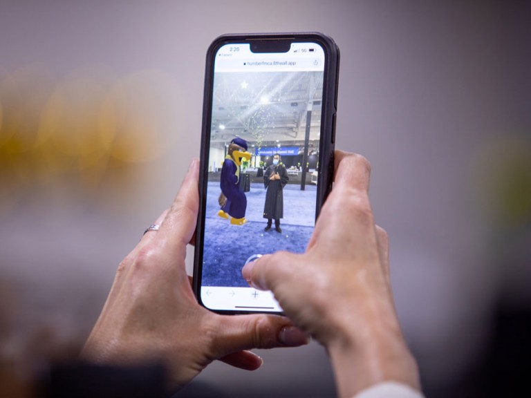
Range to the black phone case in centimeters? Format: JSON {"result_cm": 30.7}
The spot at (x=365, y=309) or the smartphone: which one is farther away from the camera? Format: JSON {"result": "smartphone"}
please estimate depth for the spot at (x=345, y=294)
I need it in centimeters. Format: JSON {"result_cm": 22.7}
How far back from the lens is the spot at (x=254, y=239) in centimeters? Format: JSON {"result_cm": 32.1}
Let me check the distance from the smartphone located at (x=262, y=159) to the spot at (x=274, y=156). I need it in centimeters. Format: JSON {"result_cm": 0.8}
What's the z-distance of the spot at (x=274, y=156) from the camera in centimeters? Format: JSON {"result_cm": 33.4}
